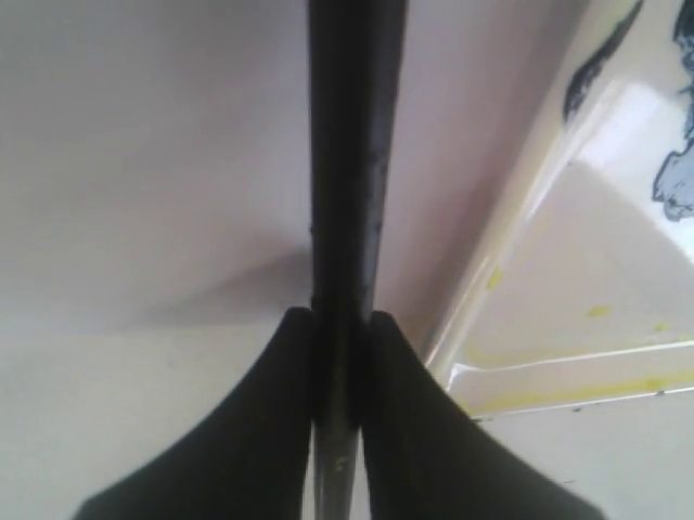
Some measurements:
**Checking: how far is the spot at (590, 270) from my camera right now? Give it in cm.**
13.6 centimeters.

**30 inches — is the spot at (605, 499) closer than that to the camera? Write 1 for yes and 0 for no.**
1

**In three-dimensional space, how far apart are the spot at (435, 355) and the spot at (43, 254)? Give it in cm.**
9.2 centimeters.

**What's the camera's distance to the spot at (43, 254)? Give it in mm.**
98 millimeters.

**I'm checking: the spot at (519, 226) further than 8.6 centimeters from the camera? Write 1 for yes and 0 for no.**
1

